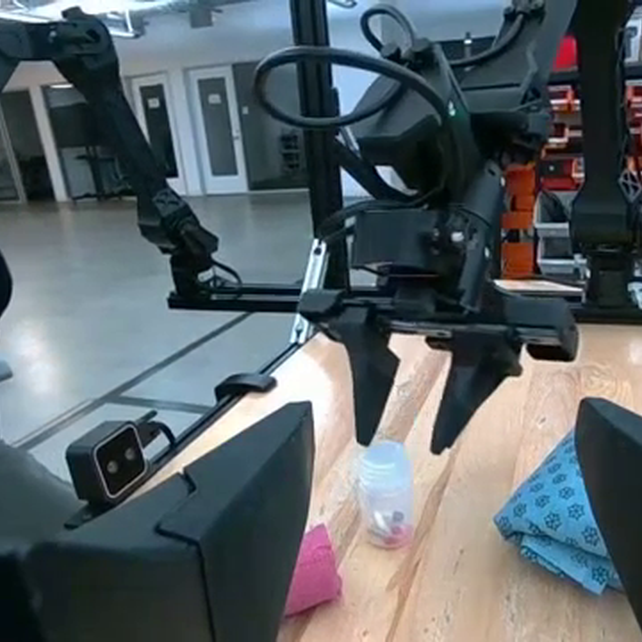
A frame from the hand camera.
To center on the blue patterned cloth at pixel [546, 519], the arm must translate right.
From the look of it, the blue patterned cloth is 32.1 cm from the camera.
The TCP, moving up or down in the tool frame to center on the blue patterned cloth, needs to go 16.0 cm down.
